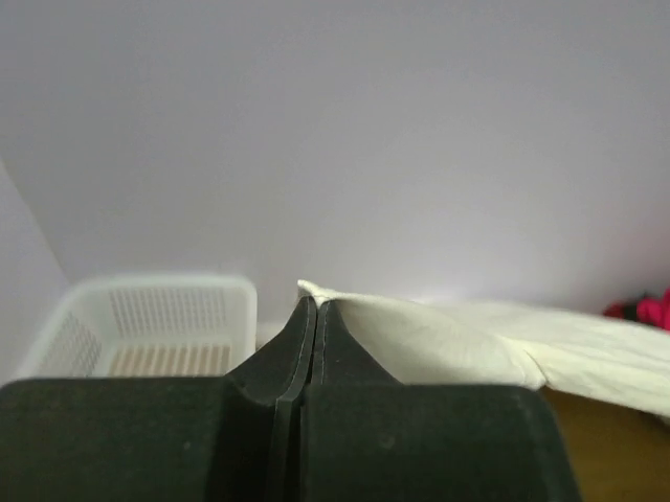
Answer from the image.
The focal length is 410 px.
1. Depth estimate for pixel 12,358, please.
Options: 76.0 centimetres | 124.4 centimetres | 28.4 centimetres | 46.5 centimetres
46.5 centimetres
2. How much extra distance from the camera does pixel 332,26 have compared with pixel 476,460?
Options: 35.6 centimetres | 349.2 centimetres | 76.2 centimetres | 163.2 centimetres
35.6 centimetres
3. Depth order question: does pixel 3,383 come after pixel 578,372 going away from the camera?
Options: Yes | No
Yes
